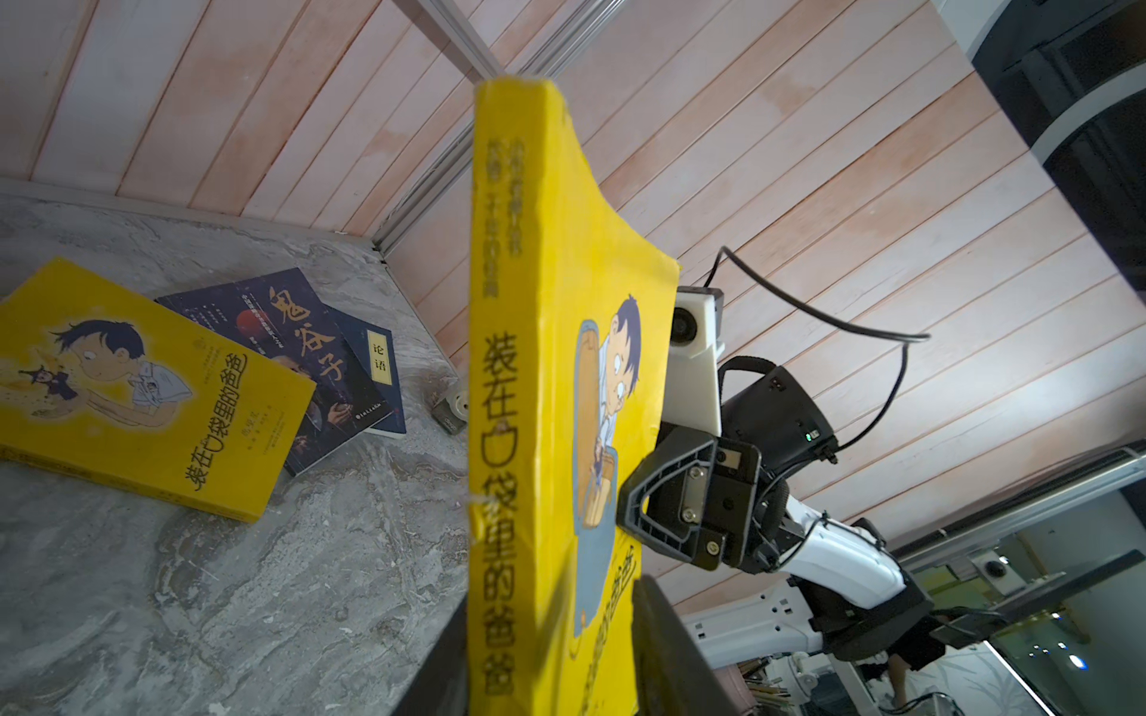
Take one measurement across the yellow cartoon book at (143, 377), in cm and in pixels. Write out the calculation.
Physical size ≈ 14.4 cm
Edges: (100, 482), (172, 311)
Apparent size = sqrt((172 - 100)^2 + (482 - 311)^2) = 186 px
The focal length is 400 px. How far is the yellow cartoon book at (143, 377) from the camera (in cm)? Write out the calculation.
Depth = focal length * physical size / apparent size = 400 * 14.4 / 186 = 31.0 cm
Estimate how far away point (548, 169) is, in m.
0.065
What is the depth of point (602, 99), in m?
0.706
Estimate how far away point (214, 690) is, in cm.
28.4
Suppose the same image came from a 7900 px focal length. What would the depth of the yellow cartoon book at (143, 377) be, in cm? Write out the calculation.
Depth = focal length * physical size / apparent size = 7900 * 14.4 / 186 = 611.6 cm
